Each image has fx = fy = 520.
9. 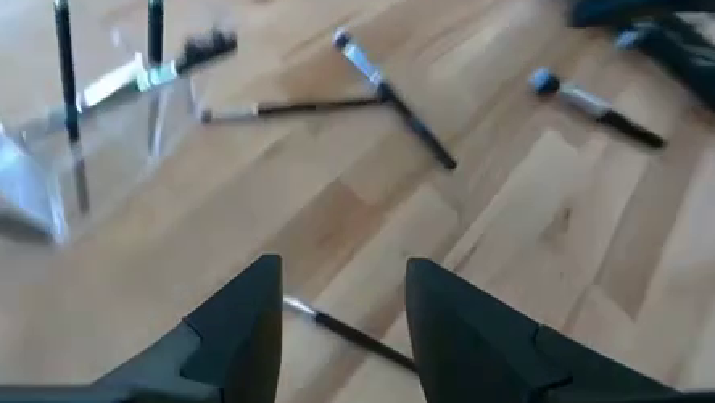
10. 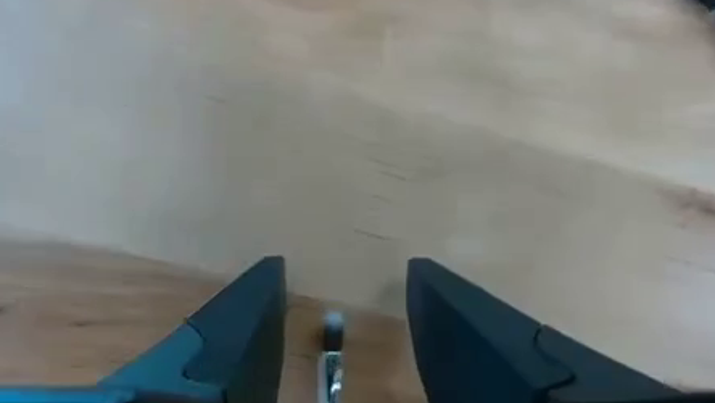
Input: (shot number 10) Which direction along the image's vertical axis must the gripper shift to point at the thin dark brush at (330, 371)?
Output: In the camera picture, the vertical way to aim at the thin dark brush at (330, 371) is down.
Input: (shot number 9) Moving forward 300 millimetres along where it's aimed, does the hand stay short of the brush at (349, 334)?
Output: nope
